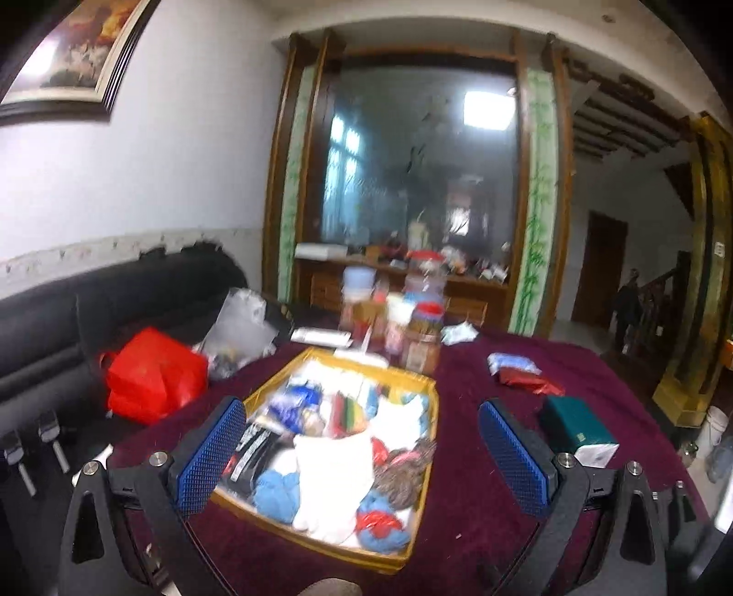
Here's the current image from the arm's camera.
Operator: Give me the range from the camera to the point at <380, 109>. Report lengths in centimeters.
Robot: roughly 137.4 cm
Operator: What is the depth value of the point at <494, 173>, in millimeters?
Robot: roughly 1280 mm
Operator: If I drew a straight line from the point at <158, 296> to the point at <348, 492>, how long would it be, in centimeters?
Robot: roughly 117.2 cm
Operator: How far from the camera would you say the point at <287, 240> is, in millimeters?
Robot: roughly 1744 mm
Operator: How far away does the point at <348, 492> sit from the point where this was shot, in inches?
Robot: roughly 8.8 in
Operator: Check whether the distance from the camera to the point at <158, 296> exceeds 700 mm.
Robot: yes
